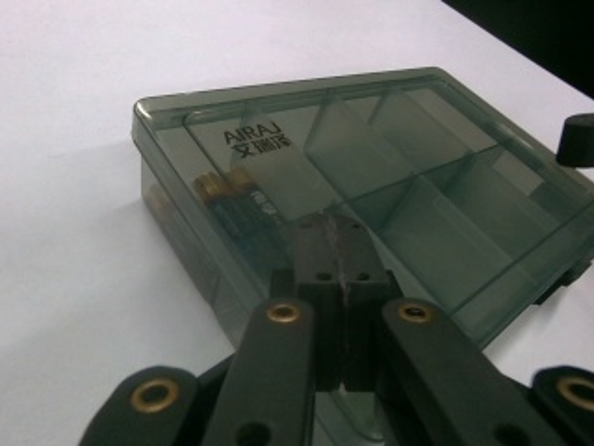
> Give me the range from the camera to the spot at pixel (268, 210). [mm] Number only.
129
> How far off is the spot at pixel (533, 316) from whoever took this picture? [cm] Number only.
20.2
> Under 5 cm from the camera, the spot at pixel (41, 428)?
No
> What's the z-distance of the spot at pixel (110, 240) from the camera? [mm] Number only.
155
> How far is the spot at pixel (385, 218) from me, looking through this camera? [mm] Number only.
189
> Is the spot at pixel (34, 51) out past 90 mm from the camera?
Yes
